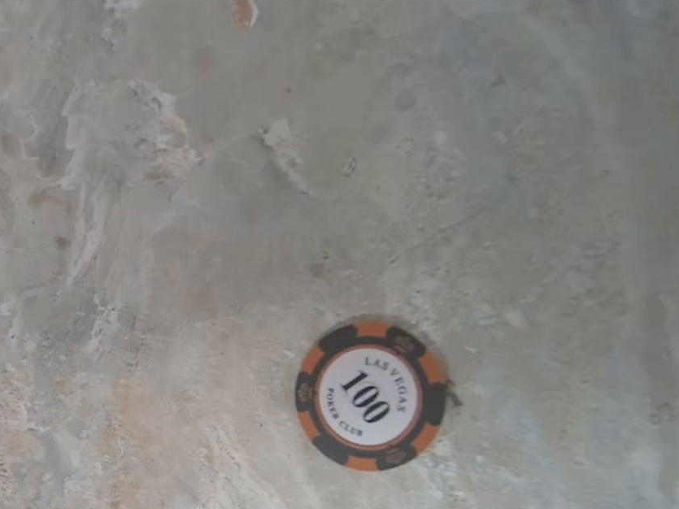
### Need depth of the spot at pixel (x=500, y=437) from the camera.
0.164 m

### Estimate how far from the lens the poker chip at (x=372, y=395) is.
0.165 m

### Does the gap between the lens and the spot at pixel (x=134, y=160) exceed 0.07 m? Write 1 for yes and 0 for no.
1

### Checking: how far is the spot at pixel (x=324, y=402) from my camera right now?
0.166 m

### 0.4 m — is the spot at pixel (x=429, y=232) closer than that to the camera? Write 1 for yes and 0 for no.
1

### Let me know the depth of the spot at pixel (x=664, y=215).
0.165 m

